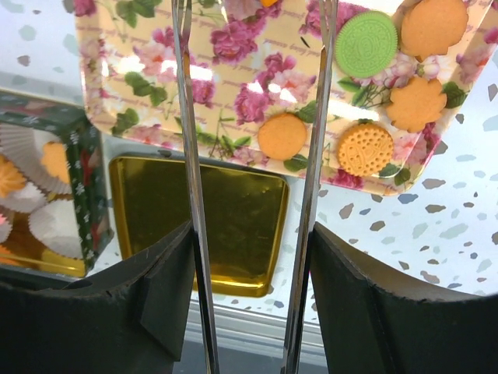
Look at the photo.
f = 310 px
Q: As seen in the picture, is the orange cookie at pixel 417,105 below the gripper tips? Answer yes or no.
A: No.
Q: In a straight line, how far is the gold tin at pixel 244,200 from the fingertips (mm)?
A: 165 millimeters.
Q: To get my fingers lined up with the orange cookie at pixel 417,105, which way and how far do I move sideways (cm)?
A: Right: 12.7 centimeters.
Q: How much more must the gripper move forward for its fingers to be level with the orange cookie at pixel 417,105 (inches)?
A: 4.7 inches.
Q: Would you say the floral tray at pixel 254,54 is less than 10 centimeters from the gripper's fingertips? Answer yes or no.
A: No.
